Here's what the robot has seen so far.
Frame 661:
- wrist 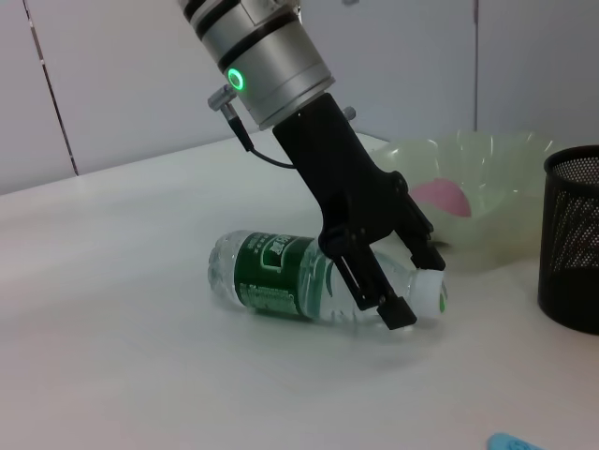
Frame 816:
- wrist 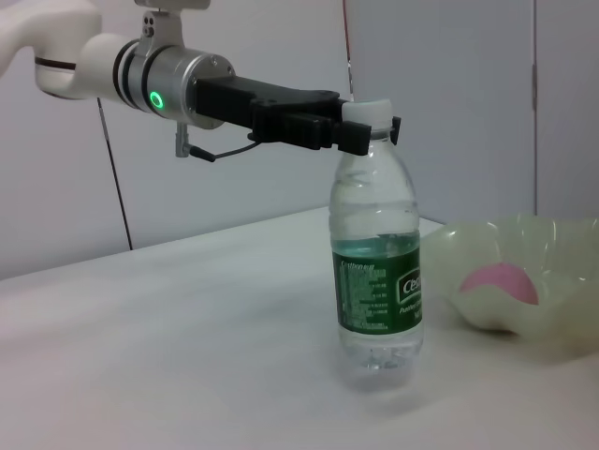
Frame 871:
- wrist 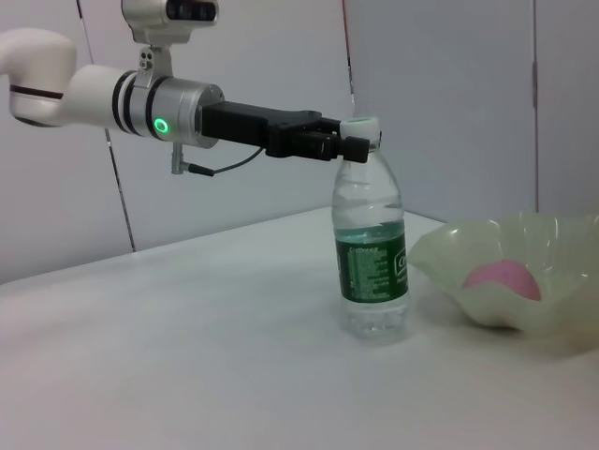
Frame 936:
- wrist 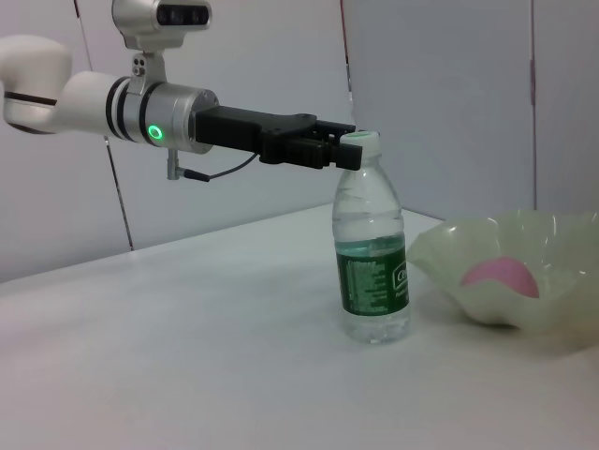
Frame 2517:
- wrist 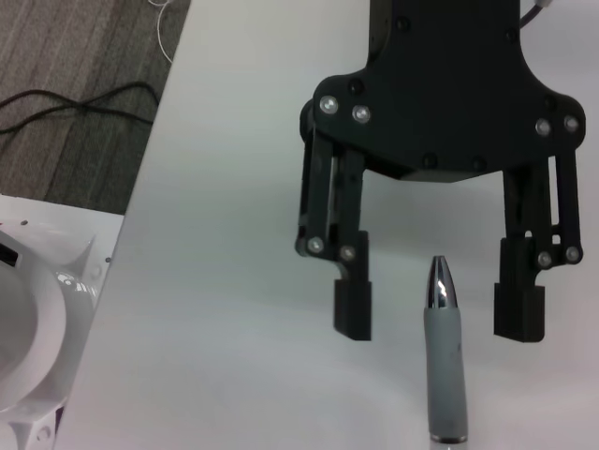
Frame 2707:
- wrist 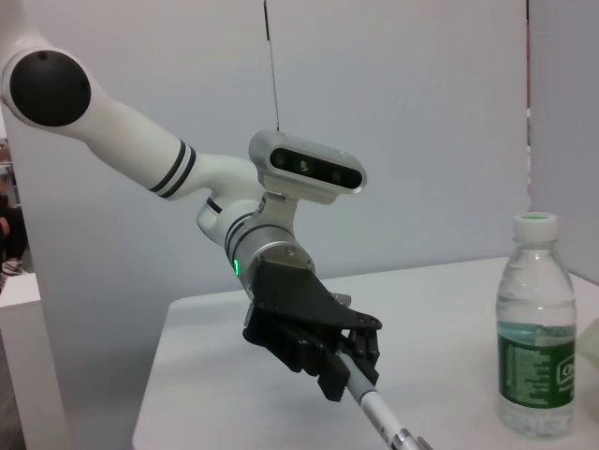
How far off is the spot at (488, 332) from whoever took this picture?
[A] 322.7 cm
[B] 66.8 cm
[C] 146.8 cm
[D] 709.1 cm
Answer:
B
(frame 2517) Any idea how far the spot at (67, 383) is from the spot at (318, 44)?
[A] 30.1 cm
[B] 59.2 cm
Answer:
B
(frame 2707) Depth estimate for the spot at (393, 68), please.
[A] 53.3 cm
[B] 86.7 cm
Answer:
B
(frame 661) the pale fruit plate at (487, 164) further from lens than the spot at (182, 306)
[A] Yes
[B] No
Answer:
A
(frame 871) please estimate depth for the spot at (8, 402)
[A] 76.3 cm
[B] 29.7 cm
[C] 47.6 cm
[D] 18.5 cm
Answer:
C
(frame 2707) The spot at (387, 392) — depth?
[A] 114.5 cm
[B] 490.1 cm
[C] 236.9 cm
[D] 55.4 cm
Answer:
D
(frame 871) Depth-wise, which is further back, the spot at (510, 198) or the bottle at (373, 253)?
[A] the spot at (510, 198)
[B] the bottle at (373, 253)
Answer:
A
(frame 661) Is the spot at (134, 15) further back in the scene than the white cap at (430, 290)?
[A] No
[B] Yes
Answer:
B
